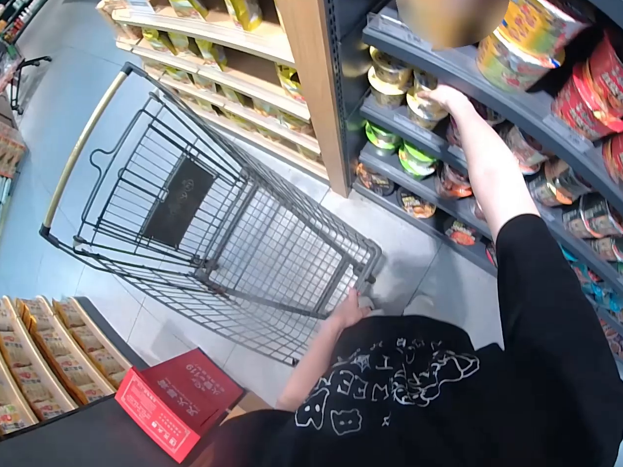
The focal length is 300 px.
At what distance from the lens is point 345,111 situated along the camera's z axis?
2.319 feet

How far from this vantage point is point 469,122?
37.1 centimetres

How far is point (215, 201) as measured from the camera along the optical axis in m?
0.94

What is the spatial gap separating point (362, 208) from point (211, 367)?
1.06 m

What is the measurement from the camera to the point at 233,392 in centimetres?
122.4

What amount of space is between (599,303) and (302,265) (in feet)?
4.00

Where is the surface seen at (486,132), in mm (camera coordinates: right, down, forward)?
(231, -138, 341)

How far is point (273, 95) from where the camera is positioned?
0.78 meters

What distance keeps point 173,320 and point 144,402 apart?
0.59m

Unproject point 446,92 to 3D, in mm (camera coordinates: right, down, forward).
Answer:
(238, -257, 462)

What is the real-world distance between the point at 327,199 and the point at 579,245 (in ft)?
3.51

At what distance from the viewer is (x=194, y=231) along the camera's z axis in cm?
91.6

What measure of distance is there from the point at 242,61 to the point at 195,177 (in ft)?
1.27

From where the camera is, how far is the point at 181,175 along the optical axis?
78.6cm

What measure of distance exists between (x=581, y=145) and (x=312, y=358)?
0.61m

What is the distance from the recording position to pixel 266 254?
3.219 feet

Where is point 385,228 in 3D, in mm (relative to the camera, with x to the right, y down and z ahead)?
(340, -26, 1370)

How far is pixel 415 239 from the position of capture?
52.15 inches
